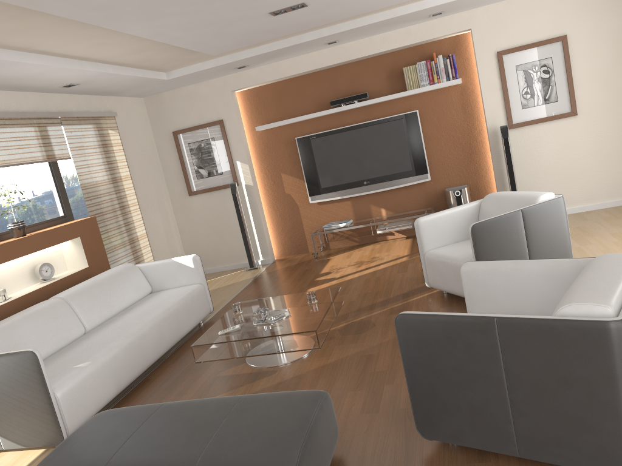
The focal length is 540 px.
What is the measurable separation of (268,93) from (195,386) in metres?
4.40

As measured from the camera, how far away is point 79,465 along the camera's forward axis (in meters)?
2.31

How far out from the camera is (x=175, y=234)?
739 cm

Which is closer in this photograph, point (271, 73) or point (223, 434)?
point (223, 434)

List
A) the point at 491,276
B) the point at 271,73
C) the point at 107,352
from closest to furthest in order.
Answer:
the point at 491,276, the point at 107,352, the point at 271,73

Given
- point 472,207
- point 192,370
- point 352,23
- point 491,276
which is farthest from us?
point 352,23

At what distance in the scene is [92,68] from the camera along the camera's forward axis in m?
4.88

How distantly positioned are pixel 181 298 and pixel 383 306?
177cm

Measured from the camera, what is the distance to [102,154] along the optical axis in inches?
240

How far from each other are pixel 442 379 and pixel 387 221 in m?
4.40

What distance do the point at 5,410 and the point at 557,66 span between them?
6.08 metres

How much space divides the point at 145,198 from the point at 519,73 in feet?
15.5

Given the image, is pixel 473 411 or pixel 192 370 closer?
pixel 473 411

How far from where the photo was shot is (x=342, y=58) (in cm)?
650

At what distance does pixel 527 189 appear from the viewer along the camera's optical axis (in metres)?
6.34

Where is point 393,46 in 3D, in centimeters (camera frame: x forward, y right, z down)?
(634, 98, -220)

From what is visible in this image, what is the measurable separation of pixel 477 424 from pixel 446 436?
0.61 feet

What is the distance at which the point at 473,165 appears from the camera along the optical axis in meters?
6.67

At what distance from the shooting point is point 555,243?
407cm

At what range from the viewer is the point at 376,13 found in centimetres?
553

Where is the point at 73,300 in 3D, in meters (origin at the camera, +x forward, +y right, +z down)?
(4.36, -1.92, 0.55)

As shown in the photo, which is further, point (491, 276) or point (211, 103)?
point (211, 103)

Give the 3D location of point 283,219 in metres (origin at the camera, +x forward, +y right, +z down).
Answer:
(7.38, -0.37, -0.19)
